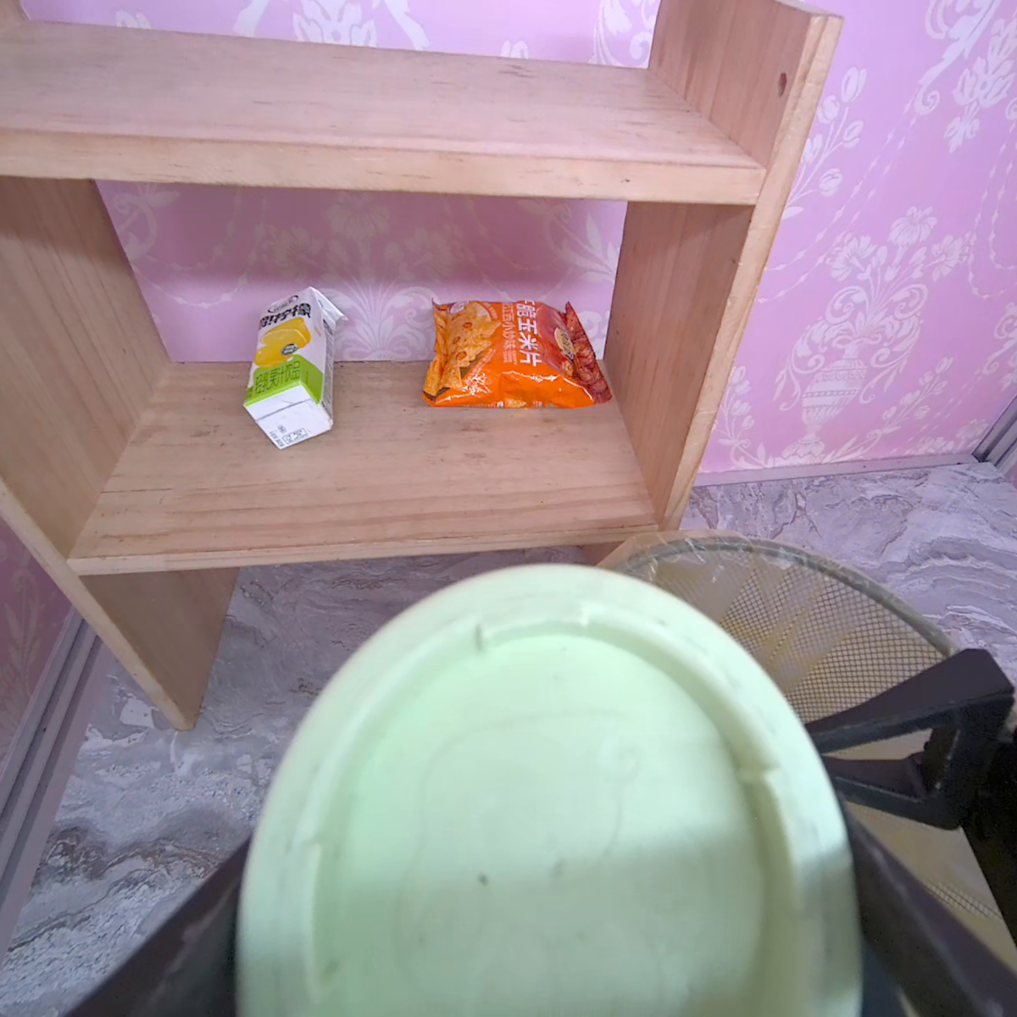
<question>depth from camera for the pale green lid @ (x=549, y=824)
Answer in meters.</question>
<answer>0.079 m.</answer>
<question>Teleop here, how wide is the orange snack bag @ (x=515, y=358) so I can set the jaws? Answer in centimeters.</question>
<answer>8.8 cm.</answer>
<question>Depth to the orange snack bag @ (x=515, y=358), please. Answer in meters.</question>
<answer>0.442 m.</answer>
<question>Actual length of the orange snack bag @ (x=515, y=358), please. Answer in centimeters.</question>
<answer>13.4 cm.</answer>
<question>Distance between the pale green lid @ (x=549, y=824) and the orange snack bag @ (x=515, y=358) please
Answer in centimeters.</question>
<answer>39.2 cm.</answer>
